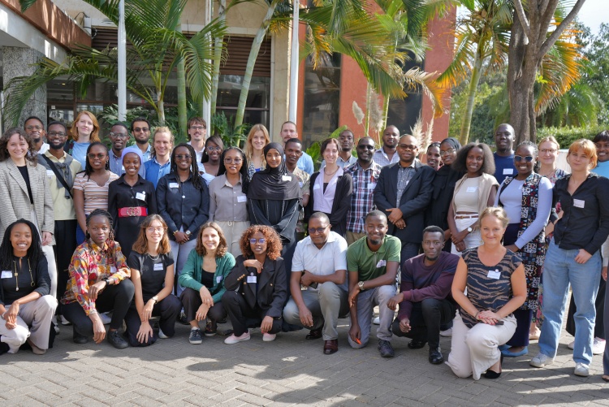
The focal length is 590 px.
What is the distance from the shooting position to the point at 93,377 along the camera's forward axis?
4770 millimetres

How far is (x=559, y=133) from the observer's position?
20.9 meters

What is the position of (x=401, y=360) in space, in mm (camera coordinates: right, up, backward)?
(883, -1427, -5352)

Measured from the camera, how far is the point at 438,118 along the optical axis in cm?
1641

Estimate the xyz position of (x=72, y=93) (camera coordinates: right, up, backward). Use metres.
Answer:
(-5.73, 2.73, -14.54)

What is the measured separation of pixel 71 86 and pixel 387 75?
831cm

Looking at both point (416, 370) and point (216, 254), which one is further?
point (216, 254)

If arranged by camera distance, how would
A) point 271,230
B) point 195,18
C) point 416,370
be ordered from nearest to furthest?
point 416,370 < point 271,230 < point 195,18

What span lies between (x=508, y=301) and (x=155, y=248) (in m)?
3.42

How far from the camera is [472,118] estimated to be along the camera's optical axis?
43.3 m

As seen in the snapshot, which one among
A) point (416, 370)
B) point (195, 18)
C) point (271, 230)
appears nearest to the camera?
point (416, 370)

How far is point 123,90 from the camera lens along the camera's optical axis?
31.9ft

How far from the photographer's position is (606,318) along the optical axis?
15.9 feet

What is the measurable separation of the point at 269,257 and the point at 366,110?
8.68m

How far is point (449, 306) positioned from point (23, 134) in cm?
454

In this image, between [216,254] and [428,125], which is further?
[428,125]

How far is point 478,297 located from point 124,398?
117 inches

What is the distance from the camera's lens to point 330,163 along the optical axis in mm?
6848

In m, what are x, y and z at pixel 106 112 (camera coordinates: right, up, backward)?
(-3.84, 1.77, -11.43)

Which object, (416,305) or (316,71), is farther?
(316,71)

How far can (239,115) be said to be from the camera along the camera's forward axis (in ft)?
38.4

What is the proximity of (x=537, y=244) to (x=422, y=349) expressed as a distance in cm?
149

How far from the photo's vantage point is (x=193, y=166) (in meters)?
6.66
